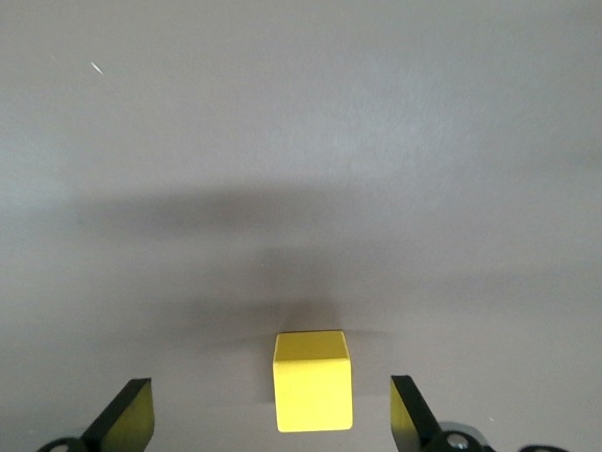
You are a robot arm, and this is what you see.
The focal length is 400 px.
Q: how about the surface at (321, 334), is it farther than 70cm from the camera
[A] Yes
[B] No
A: [B]
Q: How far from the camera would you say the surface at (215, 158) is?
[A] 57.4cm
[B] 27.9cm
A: [B]
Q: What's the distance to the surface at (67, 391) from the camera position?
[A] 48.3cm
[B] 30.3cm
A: [B]
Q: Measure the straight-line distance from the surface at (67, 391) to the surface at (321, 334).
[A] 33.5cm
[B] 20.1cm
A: [B]
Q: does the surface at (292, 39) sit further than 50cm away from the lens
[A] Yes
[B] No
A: [B]
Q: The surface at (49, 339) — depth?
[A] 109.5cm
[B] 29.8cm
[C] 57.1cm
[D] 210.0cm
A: [B]
